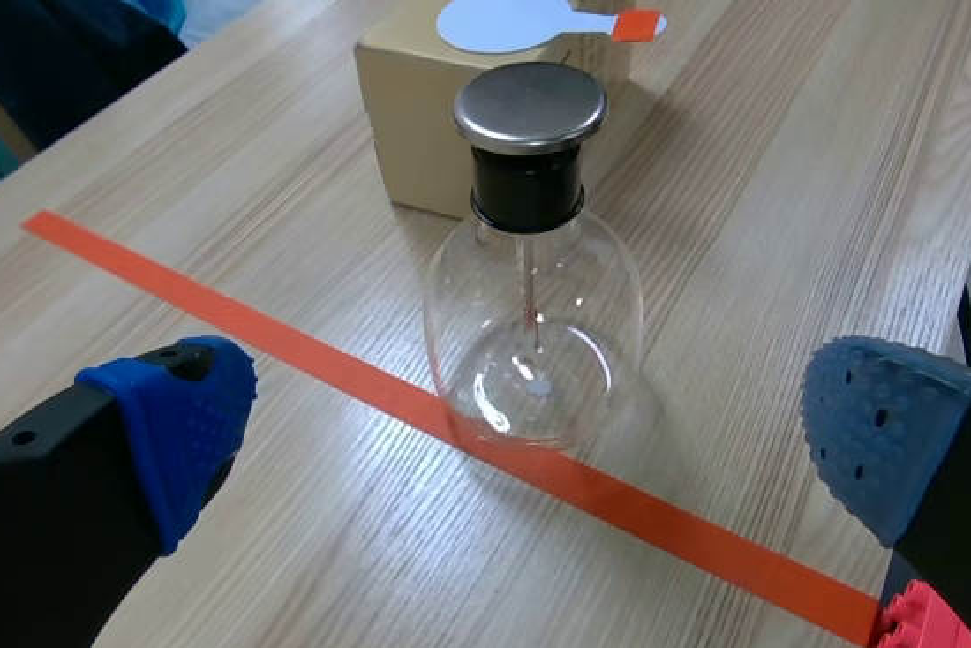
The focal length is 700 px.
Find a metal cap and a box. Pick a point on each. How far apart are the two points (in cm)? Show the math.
Metal cap: at (523, 108), depth ≈ 21.5 cm
Box: at (412, 76), depth ≈ 34.9 cm
Gap across the image ≈ 7.7 cm
Depth gap = 34.9 − 21.5 = 13.4 cm
Straight-line distance = √(gap across the image² + depth gap²) = √(7.7² + 13.4²) = 15.5 cm
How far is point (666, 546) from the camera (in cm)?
27.8
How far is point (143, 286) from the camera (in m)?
0.405
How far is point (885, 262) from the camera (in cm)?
35.4
